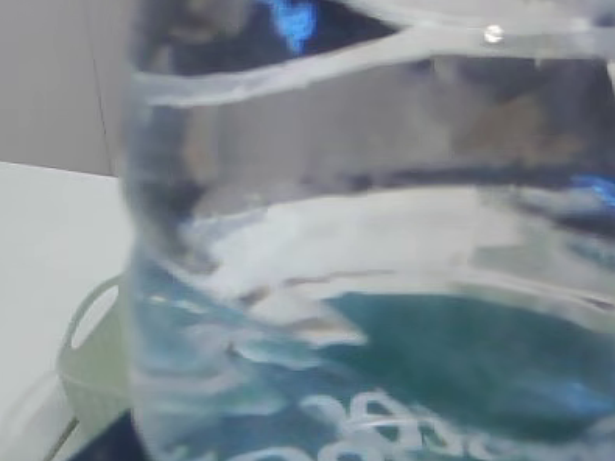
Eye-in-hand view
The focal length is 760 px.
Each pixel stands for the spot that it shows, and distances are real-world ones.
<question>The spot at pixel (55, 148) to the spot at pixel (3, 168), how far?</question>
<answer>approx. 0.65 m</answer>
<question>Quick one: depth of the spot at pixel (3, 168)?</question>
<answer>approx. 0.96 m</answer>
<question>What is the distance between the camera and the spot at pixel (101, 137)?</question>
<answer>approx. 1.75 m</answer>
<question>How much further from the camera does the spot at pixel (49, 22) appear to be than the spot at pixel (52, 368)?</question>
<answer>approx. 0.82 m</answer>
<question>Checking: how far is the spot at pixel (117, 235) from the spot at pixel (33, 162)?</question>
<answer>approx. 0.78 m</answer>
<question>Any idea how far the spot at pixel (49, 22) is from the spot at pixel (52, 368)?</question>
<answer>approx. 1.00 m</answer>
